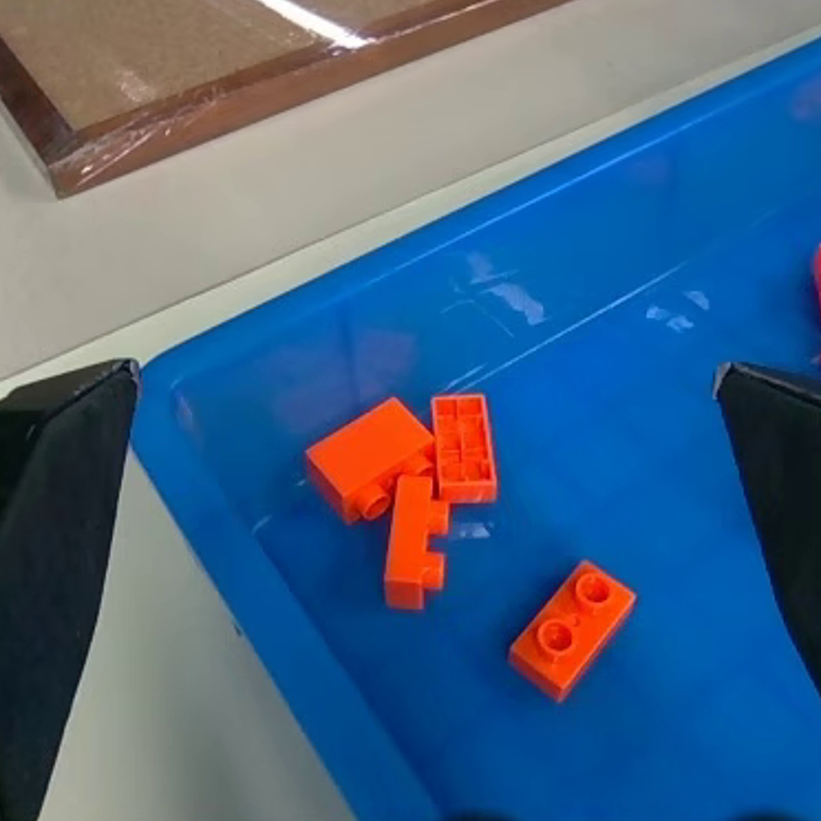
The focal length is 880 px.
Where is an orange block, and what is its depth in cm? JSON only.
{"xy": [592, 603], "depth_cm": 19.3}
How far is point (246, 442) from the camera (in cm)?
21.2
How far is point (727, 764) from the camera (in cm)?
18.0
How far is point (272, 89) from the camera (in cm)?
35.4
